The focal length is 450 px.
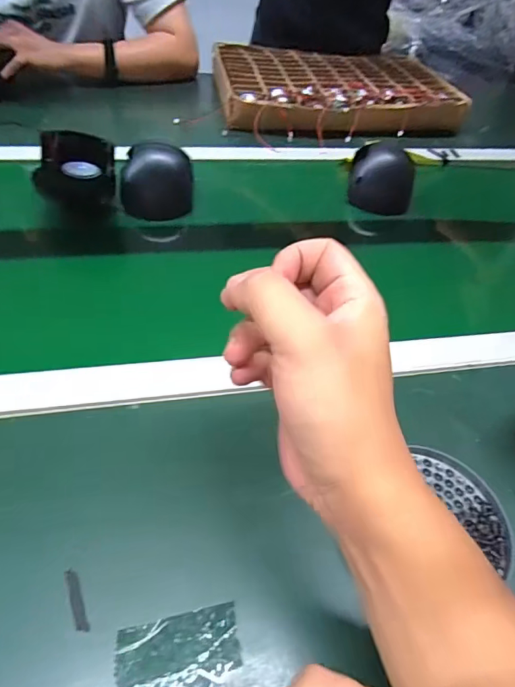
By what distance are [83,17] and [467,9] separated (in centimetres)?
132.8

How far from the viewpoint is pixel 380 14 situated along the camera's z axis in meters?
1.000

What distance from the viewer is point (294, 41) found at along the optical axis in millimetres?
1101

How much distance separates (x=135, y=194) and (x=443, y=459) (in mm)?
462

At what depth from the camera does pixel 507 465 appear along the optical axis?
37.6 centimetres

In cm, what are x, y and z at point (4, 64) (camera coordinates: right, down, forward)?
(-41.8, -46.1, 74.3)

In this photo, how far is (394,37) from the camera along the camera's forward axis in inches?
55.94

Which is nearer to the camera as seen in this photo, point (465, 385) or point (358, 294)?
point (358, 294)

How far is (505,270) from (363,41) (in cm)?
62.3

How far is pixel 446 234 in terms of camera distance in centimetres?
107.1

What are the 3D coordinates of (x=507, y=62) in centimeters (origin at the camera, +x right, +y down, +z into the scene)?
(73.9, -83.0, 132.7)

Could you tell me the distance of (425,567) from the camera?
7.09 inches

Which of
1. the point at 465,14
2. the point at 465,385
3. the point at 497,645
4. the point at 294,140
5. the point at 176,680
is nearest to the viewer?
the point at 497,645

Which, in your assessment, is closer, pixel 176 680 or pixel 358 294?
pixel 358 294

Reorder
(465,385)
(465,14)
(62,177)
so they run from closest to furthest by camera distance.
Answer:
1. (465,385)
2. (62,177)
3. (465,14)

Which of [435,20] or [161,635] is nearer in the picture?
[161,635]

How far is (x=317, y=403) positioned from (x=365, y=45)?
3.771 ft

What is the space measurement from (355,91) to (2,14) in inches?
26.85

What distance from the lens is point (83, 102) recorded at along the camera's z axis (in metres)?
0.913

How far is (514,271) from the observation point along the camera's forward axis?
1038 mm

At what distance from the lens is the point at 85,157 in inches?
21.94

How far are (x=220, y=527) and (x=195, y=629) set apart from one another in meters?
0.247

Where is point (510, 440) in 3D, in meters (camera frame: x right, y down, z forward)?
(0.216, 0.083, 0.385)
